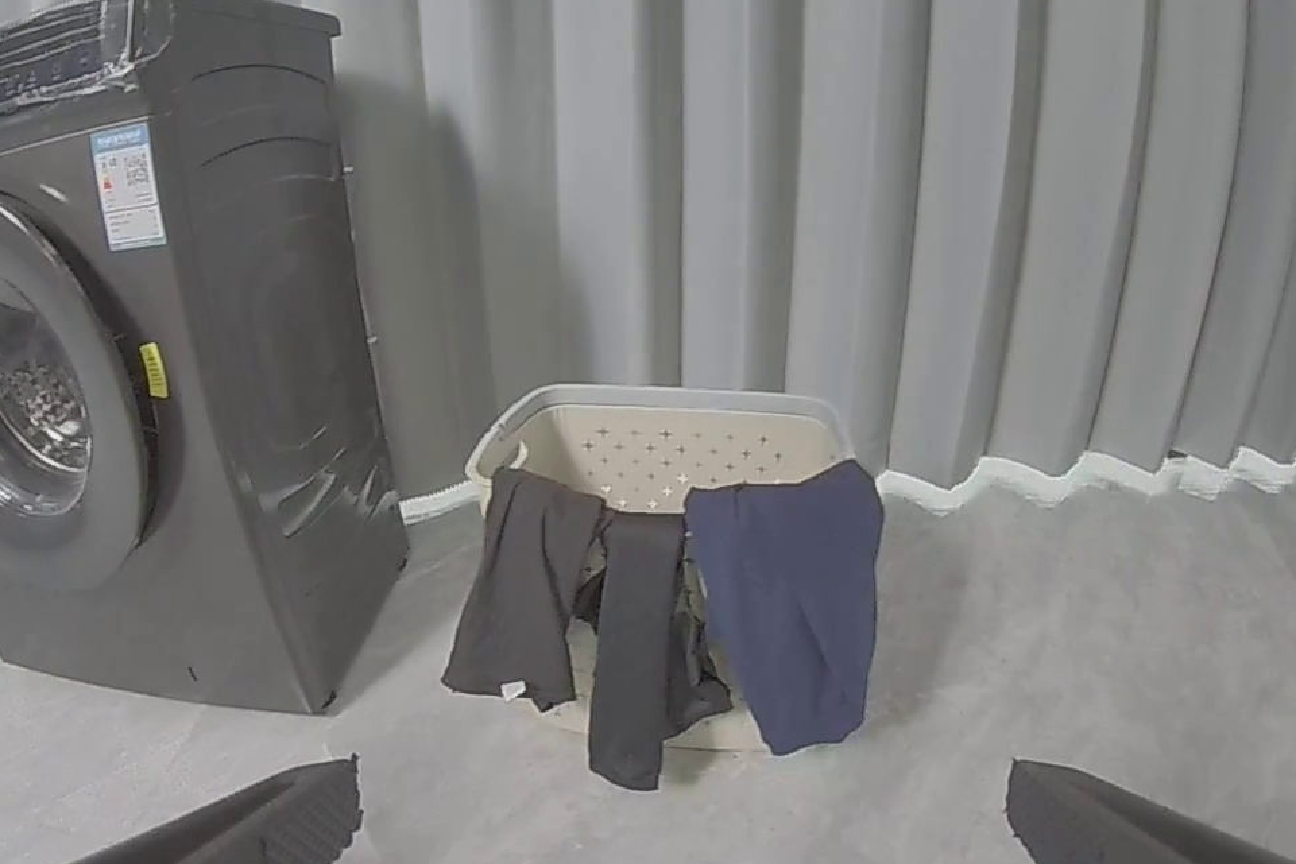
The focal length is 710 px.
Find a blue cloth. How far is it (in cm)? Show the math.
Location: (788, 558)
Edges: (708, 627), (876, 596)
Size in pixels = √((876 − 708)² + (627 − 596)²) = 171 px
Physical size ≈ 15.2 cm
Depth = focal length × physical size ÷ size in pixels = 710 × 15.2 ÷ 171 = 63.1 cm
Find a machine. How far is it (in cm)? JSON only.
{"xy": [95, 220], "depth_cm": 52.4}
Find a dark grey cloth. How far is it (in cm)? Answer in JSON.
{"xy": [545, 529], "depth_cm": 61.8}
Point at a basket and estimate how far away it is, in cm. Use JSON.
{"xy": [634, 450], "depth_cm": 87.9}
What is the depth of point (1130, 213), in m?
1.081
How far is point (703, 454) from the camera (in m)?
0.867
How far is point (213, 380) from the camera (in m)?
0.606
